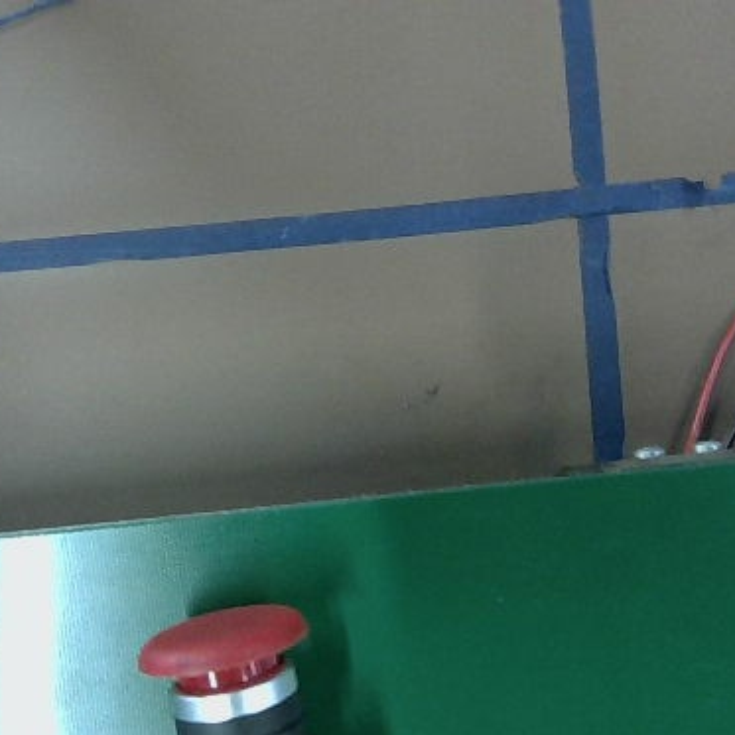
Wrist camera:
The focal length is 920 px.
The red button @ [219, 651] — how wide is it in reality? The red button @ [219, 651] is approximately 1.9 centimeters in width.
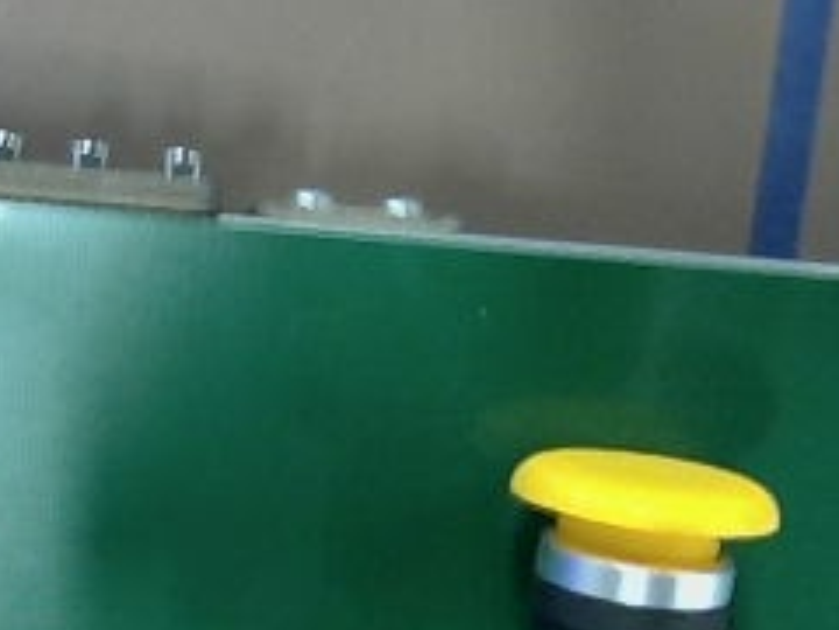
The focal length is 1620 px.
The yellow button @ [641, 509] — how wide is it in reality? The yellow button @ [641, 509] is approximately 1.8 centimeters in width.
